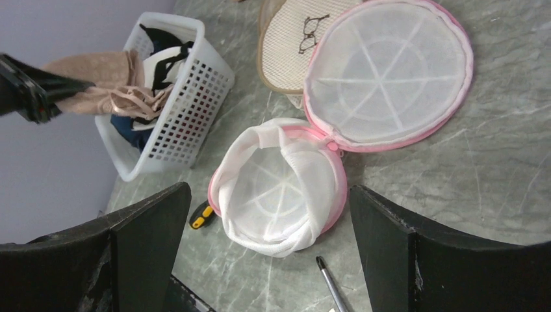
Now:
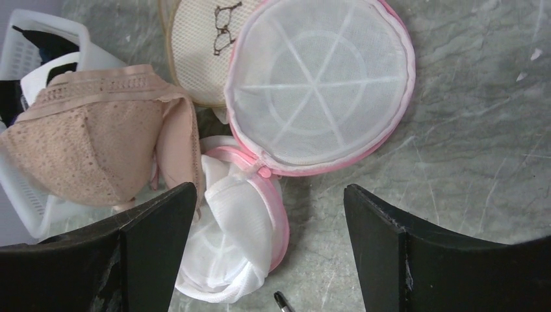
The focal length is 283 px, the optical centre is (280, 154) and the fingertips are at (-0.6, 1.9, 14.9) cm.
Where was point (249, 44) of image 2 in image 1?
[330, 44]
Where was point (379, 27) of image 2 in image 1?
[444, 34]
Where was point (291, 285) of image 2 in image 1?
[333, 251]
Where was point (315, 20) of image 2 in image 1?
[388, 28]
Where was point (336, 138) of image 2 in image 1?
[396, 123]
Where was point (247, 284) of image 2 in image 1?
[302, 240]
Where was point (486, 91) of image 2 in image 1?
[539, 94]
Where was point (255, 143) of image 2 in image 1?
[327, 123]
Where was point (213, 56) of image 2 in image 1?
[297, 54]
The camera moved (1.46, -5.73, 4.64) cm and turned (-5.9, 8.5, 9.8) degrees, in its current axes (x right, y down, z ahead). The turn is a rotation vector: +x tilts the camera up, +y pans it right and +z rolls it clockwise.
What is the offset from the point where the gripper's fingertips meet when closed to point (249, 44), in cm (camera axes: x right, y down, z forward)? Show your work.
Match in image 1: (330, 44)
Lens distortion: small
Corrected for the turn = (330, 44) rotated by (5.9, -8.5, -9.8) degrees = (266, 7)
Disparity in y = 7 − 44 = -37 px
Pixels from centre = 7 − 154 = -147 px
Depth = (focal length × move down − pixels from centre × move ahead) ÷ disparity = (283 × (-5.73) − (-147) × 4.64) ÷ (-37) = (-1621.59 − (-682.08)) ÷ (-37) = -939.51 ÷ (-37) = 25.4 cm
Right of the camera = (x − centre x) × depth ÷ focal length = (249 − 280) × 25.4 ÷ 283 = -2.8 cm
Down from the camera = (y − centre y) × depth ÷ focal length = (44 − 154) × 25.4 ÷ 283 = -9.9 cm
From the fingertips = (right, down, depth) − fingertips = (-2.8, -9.9, 25.4) − (-0.6, 1.9, 14.9) = (-2.2, -11.8, 10.5) cm
Between the fingers? no
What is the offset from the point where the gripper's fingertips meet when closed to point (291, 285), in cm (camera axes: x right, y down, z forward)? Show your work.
Match in image 1: (333, 251)
Lens distortion: small
Corrected for the turn = (333, 251) rotated by (5.9, -8.5, -9.8) degrees = (302, 212)
Disparity in y = 212 − 285 = -73 px
Pixels from centre = 212 − 154 = 58 px
Depth = (focal length × move down − pixels from centre × move ahead) ÷ disparity = (283 × (-5.73) − 58 × 4.64) ÷ (-73) = (-1621.59 − 269.12) ÷ (-73) = -1890.71 ÷ (-73) = 25.9 cm
Right of the camera = (x − centre x) × depth ÷ focal length = (291 − 280) × 25.9 ÷ 283 = 1.0 cm
Down from the camera = (y − centre y) × depth ÷ focal length = (285 − 154) × 25.9 ÷ 283 = 12.0 cm
From the fingertips = (right, down, depth) − fingertips = (1.0, 12.0, 25.9) − (-0.6, 1.9, 14.9) = (1.6, 10.1, 11.0) cm
Between the fingers? no
